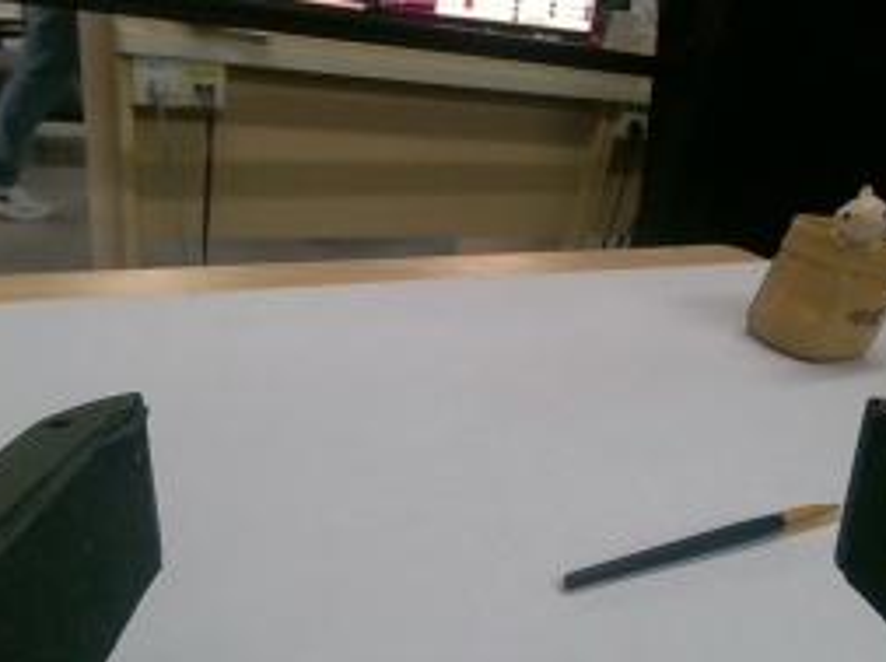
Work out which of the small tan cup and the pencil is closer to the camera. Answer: The pencil.
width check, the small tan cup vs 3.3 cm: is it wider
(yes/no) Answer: Yes.
